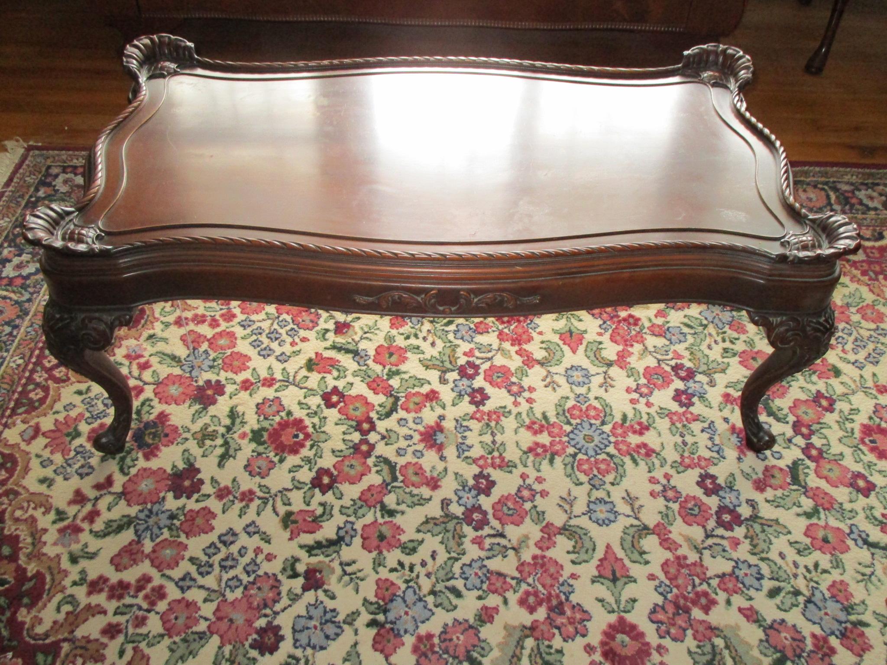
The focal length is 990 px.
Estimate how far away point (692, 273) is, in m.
1.211
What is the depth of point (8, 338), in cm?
154.2
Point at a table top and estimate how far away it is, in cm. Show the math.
Pixel: (439, 159)
Edges: (98, 153), (843, 222)
Span in pixels = √((843 − 98)² + (222 − 153)²) = 748 px
Actual span ≈ 100.0 cm
Depth = focal length × actual span / span in pixels = 990 × 100.0 / 748 = 132.4 cm
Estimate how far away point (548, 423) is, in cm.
146.4
